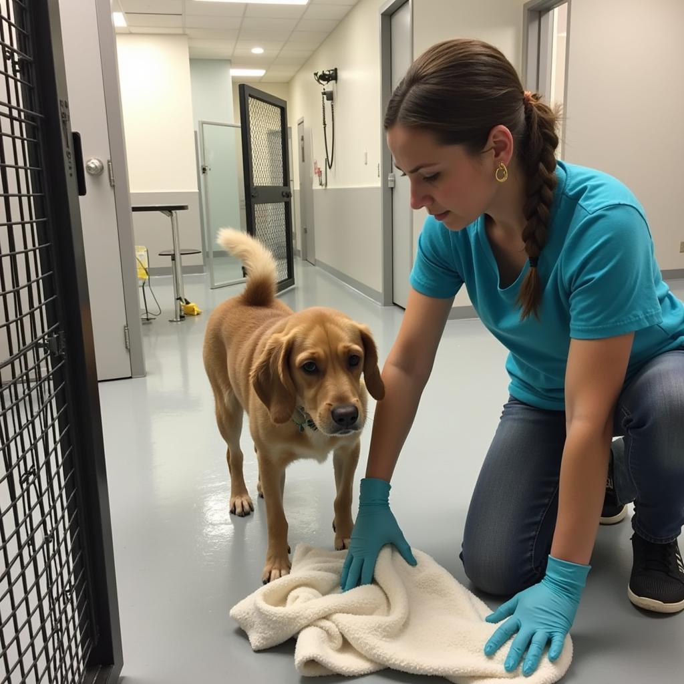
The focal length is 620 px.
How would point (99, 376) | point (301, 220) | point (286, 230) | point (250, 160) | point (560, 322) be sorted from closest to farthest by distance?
point (560, 322) < point (99, 376) < point (250, 160) < point (286, 230) < point (301, 220)

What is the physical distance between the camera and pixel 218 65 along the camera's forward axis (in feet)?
28.5

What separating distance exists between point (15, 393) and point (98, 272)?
7.98ft

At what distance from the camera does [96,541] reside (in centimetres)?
104

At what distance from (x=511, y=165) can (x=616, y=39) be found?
4.05 meters

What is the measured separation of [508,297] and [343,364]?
0.39m

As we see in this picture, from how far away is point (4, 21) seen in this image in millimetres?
770

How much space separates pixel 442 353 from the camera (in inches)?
141

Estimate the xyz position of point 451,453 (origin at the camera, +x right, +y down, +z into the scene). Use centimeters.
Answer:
(38, 39, 220)

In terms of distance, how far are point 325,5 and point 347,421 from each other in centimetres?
605

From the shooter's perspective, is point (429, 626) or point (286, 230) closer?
point (429, 626)

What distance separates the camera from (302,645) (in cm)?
115

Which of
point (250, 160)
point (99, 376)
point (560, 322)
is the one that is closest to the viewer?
point (560, 322)

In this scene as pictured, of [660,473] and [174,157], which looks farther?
[174,157]

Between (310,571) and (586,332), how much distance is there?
2.50 ft

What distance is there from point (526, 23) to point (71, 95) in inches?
119

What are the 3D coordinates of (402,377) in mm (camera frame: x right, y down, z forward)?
(147, 87, 1514)

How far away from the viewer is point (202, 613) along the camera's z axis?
1.36 meters

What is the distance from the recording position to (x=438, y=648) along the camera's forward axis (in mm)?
1169

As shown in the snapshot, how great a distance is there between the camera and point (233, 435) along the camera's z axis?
1.84 metres

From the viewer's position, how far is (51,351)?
0.92 meters

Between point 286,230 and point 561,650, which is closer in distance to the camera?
point 561,650

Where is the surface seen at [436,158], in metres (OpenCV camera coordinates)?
(0.17, -0.34, 1.15)
